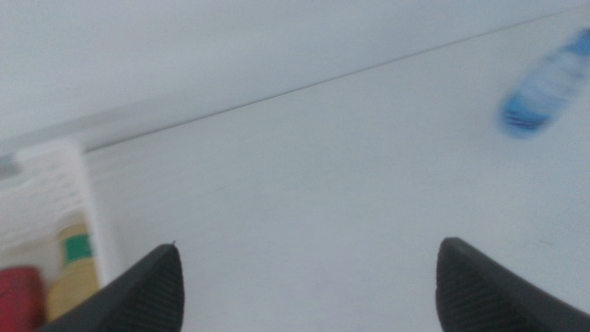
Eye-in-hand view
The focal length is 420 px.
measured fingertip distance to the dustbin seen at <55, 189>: 392 mm
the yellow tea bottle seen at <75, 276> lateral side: left
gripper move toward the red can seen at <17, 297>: 260 mm left, 183 mm down and 216 mm forward
